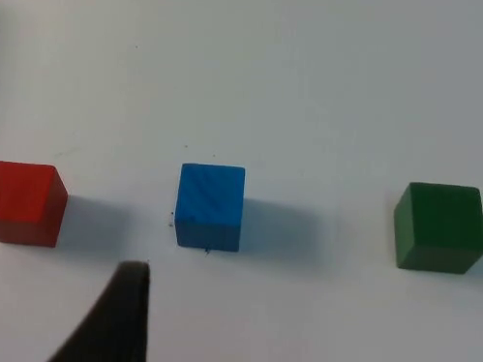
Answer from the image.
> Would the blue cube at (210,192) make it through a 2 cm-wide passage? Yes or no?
no
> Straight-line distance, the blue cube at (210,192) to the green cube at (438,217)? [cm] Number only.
16.0
